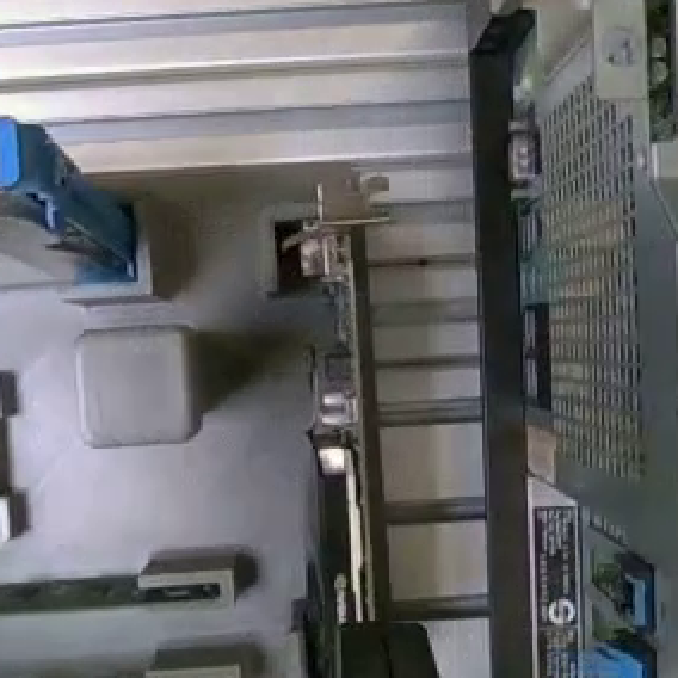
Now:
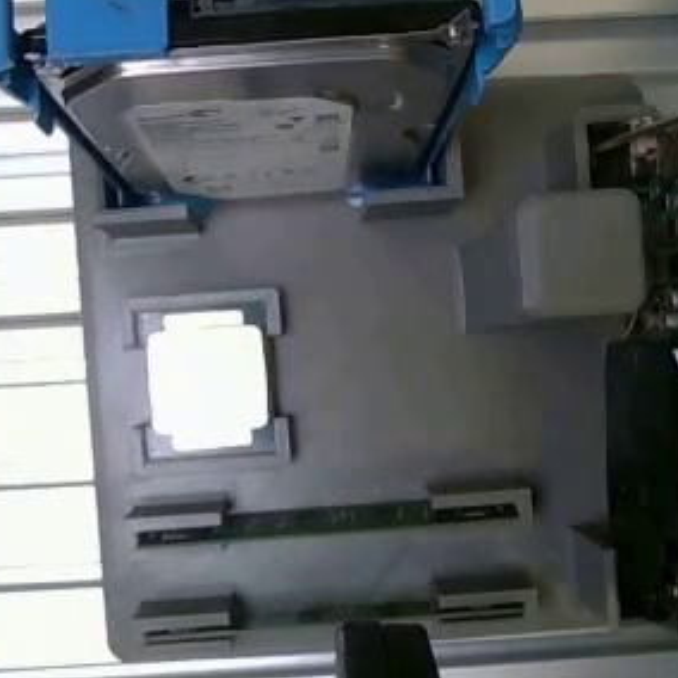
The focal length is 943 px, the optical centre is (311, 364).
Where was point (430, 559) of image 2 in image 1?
[151, 634]
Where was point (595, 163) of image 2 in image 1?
[282, 258]
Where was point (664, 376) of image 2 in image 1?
[315, 474]
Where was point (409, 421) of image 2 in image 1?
[131, 499]
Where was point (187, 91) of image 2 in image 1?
out of view
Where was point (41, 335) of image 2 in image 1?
out of view
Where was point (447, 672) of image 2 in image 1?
out of view
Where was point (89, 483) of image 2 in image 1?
out of view
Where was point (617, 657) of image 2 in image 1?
out of view
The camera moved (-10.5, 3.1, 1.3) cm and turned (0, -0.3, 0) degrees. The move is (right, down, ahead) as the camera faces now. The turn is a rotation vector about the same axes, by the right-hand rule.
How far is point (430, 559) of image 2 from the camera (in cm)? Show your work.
Match in image 1: (151, 634)
Lens distortion: small
Corrected for the turn = (151, 634) rotated by (0, 0.3, 0) degrees = (156, 634)
Disparity in x = 156 - 430 = -274 px
Pixels from centre = 156 - 311 = -155 px
Depth = (focal length × move right - pixels from centre × move ahead) / disparity = (943 × (-10.5) - (-155) × 1.3) / (-274) = (-9901.5 - (-201.5)) / (-274) = -9700 / (-274) = 35.4 cm
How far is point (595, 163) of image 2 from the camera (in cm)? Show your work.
Match in image 1: (282, 258)
Lens distortion: small
Corrected for the turn = (282, 258) rotated by (0, 0.3, 0) degrees = (287, 258)
Disparity in x = 287 - 595 = -308 px
Pixels from centre = 287 - 311 = -24 px
Depth = (focal length × move right - pixels from centre × move ahead) / disparity = (943 × (-10.5) - (-24) × 1.3) / (-308) = (-9901.5 - (-31.2)) / (-308) = -9870.3 / (-308) = 32.0 cm
